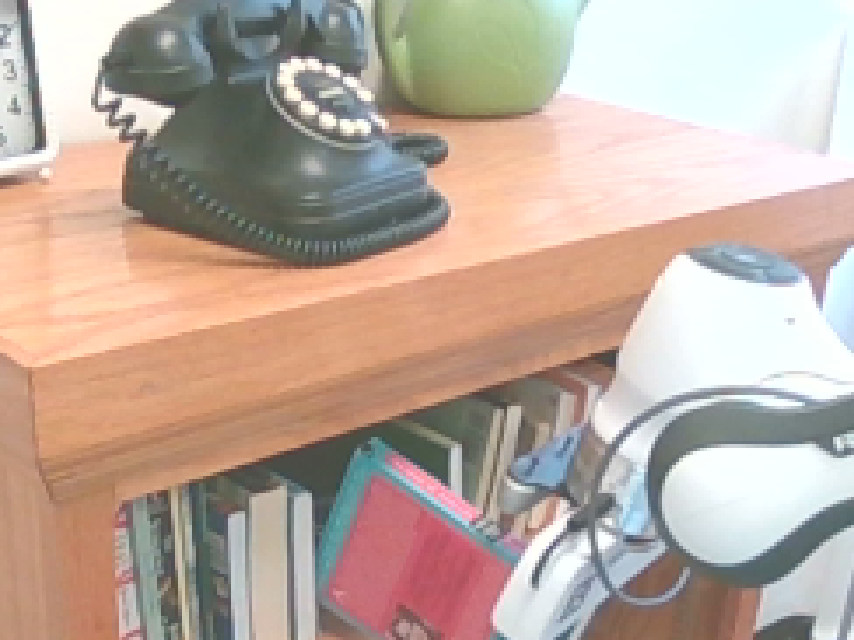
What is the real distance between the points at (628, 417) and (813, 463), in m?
0.166
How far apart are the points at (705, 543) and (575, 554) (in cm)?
12.6
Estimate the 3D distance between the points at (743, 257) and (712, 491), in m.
0.169
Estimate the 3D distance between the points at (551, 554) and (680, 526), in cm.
11.2
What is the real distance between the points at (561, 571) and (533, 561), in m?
0.019
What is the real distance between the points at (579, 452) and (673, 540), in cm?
15.3
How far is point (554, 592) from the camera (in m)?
0.849
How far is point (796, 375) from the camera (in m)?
0.790
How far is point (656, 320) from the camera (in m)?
0.814
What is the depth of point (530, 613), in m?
0.861
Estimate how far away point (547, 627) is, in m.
0.859
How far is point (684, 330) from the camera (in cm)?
80.0
